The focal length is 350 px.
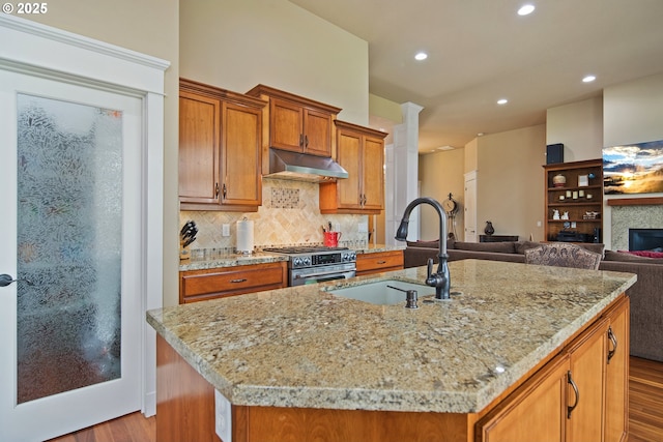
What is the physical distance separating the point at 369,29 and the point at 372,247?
2.55 metres

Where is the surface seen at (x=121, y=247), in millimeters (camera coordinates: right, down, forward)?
(-1343, 172, 2215)

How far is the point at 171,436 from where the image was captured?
3.50 ft

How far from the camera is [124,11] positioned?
214 cm

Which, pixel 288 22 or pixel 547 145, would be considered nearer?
pixel 288 22

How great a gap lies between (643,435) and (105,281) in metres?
3.34

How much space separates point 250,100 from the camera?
9.91 ft

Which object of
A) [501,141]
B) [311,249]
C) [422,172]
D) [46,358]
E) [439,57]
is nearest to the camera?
[46,358]

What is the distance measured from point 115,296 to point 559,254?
3.21 m

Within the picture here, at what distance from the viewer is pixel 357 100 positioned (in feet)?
14.4

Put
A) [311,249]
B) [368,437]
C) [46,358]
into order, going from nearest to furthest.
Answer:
[368,437] < [46,358] < [311,249]

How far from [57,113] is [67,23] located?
505 millimetres

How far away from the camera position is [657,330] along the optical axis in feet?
9.64

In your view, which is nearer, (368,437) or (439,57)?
(368,437)

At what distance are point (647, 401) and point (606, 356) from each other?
1.53m

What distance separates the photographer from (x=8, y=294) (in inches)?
72.4

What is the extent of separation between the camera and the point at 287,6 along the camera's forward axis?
362 centimetres

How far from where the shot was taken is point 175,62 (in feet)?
7.73

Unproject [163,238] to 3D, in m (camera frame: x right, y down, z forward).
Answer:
(-1.11, 0.12, 2.28)

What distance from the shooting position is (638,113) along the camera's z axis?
5418 millimetres

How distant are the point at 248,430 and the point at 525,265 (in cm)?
212

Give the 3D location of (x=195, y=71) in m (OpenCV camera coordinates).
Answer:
(-1.19, -1.30, 3.01)

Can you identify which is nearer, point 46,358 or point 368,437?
point 368,437
